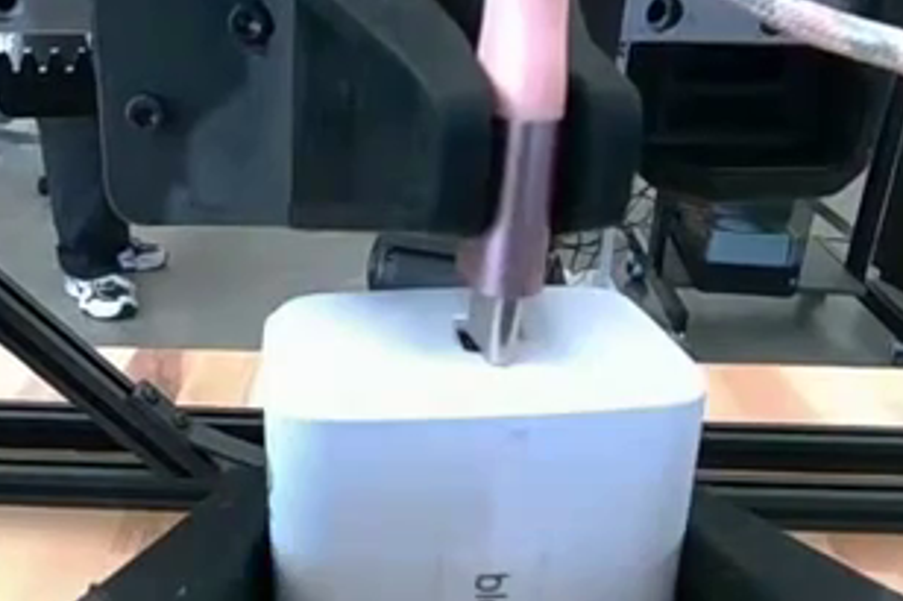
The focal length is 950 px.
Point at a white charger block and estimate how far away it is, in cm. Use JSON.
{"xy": [476, 546], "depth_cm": 8.5}
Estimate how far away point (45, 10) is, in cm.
14.7
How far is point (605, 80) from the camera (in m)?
0.082
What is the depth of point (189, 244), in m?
2.857
